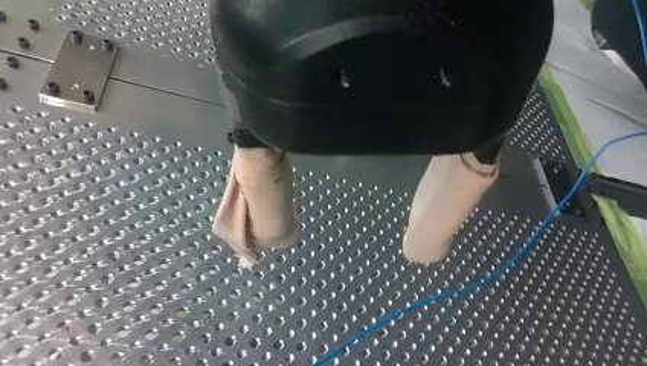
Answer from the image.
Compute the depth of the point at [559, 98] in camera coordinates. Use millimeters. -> 836 mm
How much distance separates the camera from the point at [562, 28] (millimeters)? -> 1051 mm
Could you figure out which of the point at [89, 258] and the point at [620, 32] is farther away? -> the point at [620, 32]
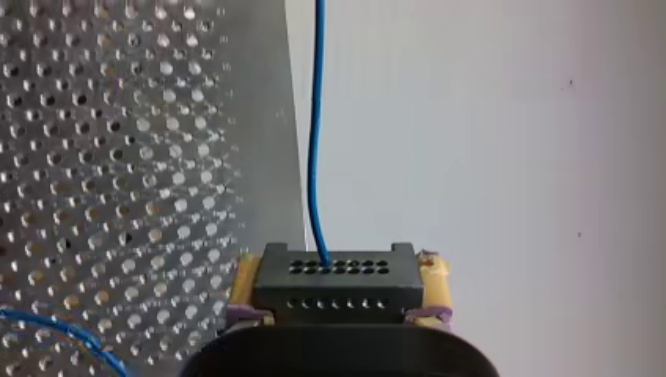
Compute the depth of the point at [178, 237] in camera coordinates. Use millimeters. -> 352 mm
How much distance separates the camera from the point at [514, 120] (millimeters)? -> 440 mm
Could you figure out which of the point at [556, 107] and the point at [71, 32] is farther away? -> the point at [556, 107]
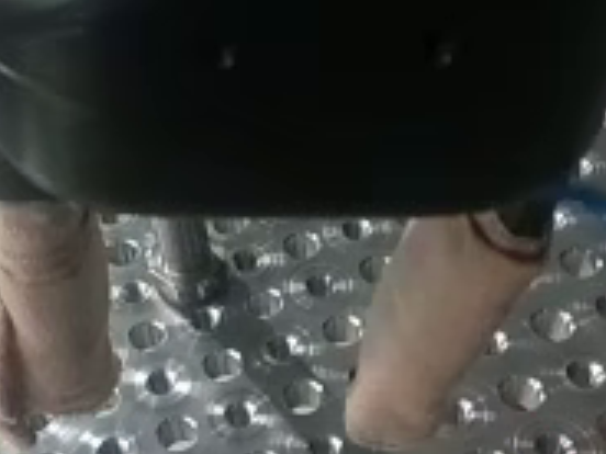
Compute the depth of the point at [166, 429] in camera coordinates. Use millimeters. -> 207 mm
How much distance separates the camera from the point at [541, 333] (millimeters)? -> 222 mm
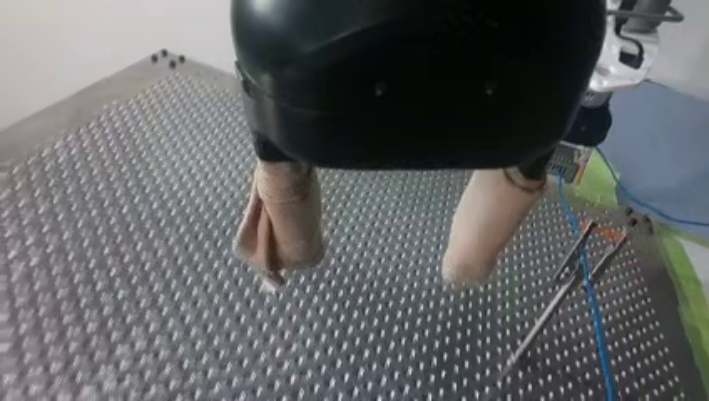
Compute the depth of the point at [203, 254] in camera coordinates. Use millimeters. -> 489 mm
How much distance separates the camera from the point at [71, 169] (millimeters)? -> 541 mm
